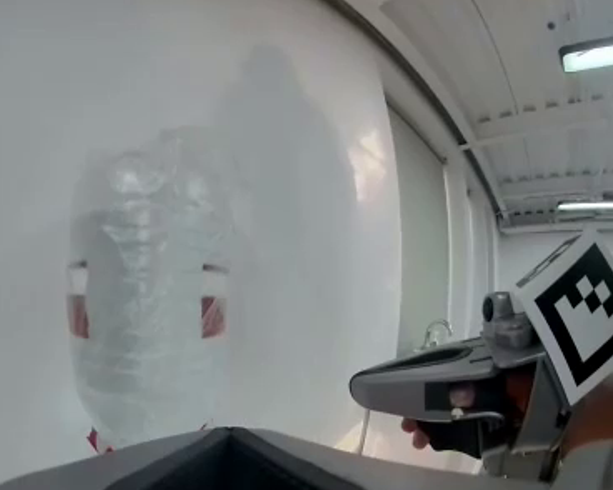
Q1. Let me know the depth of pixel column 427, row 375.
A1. It's 15 cm away.

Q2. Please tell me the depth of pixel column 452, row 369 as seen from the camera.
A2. The camera is 14 cm from pixel column 452, row 369.

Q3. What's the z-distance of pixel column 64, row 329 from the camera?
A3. Somewhere near 31 cm.

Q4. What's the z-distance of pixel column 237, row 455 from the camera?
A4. Pixel column 237, row 455 sits about 8 cm away.

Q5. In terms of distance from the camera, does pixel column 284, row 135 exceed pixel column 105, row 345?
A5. Yes.

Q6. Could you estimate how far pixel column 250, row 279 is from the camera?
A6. About 63 cm from the camera.

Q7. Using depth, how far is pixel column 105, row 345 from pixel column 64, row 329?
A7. Roughly 23 cm in a straight line.

